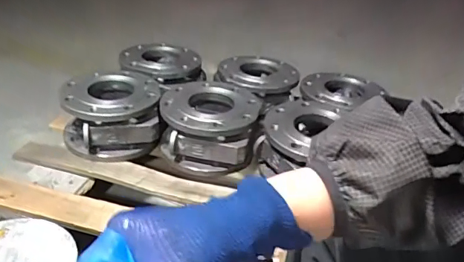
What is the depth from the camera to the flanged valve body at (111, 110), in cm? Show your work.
Edges: (59, 95), (160, 95)
Actual size parallel to the image plane ~ 22.7 cm
Size in pixels = 160 - 59 = 101 px
Focal length ~ 420 px
Distance = focal length * actual size / size in pixels = 420 * 22.7 / 101 = 94.4 cm
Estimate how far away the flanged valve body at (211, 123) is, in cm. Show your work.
Edges: (159, 105), (263, 105)
Actual size parallel to the image plane ~ 23.4 cm
Size in pixels = 263 - 159 = 104 px
Distance = focal length * actual size / size in pixels = 420 * 23.4 / 104 = 94.5 cm
